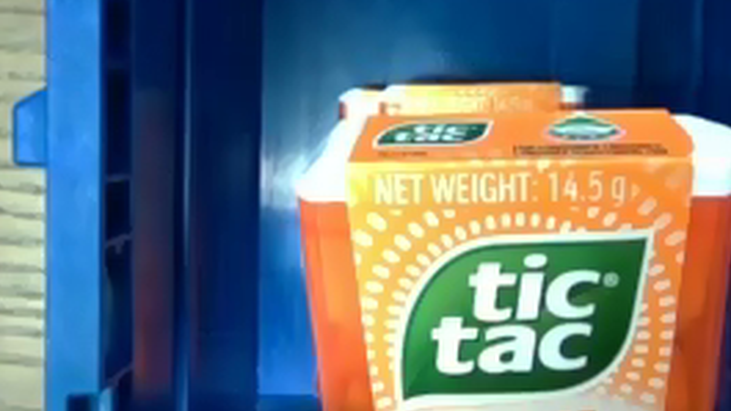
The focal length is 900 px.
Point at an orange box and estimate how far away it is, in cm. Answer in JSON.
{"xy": [517, 230], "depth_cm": 7.2}
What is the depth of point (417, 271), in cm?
7.3
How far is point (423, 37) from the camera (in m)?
0.187
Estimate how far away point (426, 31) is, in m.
0.187
